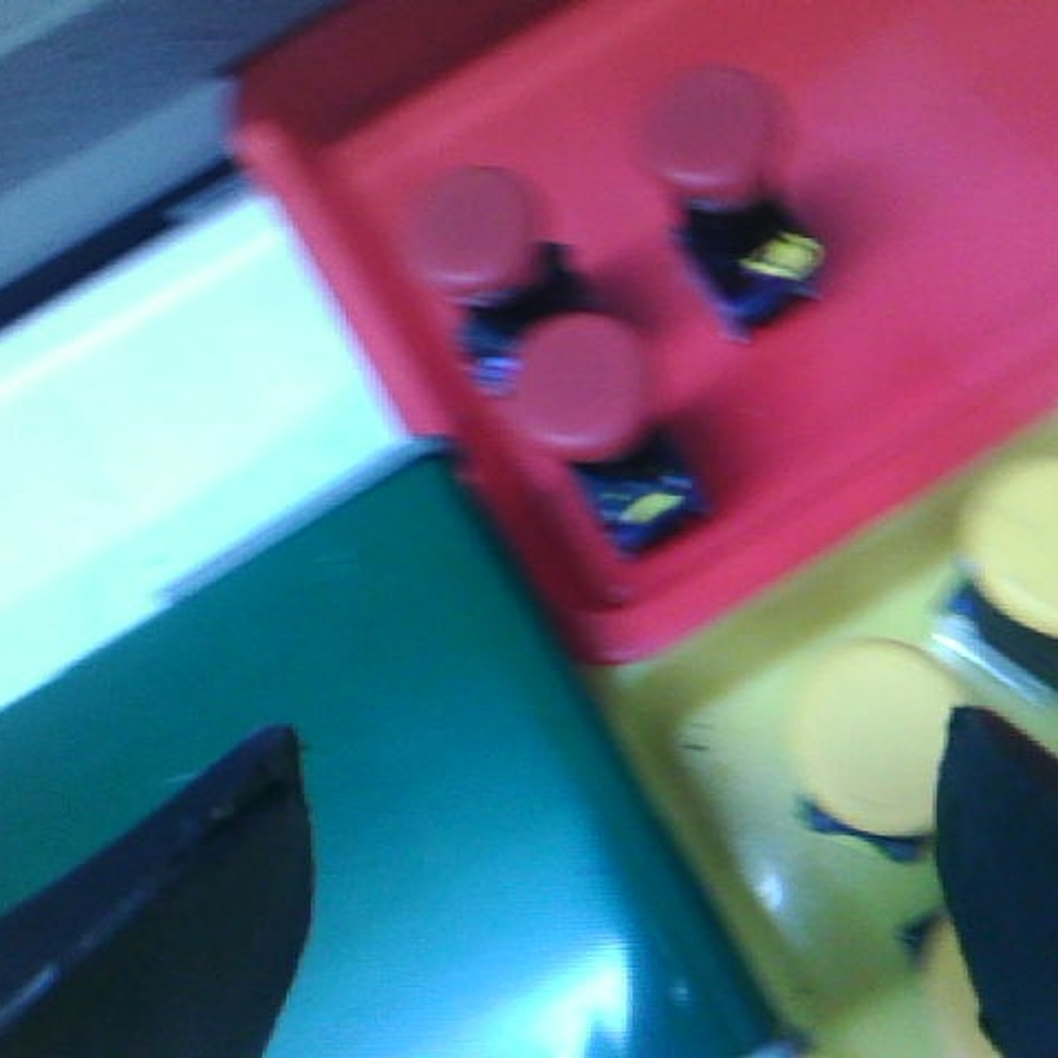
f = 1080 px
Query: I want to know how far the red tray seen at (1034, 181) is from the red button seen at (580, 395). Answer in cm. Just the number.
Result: 17.8
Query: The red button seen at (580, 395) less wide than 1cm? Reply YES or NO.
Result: NO
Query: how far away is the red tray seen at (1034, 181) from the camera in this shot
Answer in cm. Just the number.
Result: 33.9
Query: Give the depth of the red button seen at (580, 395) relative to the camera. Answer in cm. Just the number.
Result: 25.6
